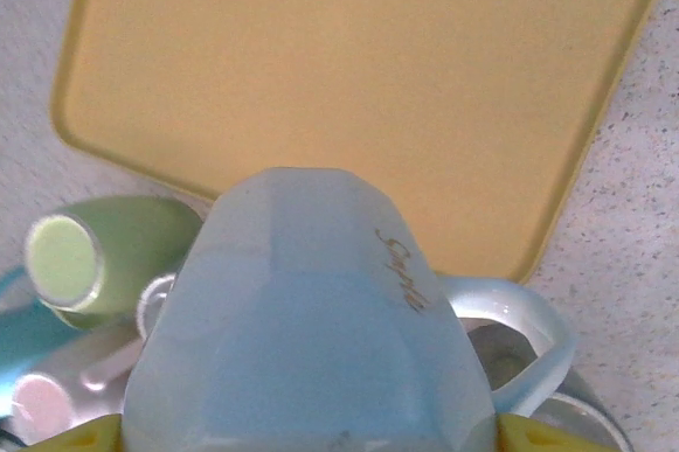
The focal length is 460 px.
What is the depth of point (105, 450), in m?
0.08
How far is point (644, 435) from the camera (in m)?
0.28
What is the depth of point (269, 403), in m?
0.07
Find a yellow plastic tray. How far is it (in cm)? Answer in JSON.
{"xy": [462, 99], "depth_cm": 28.3}
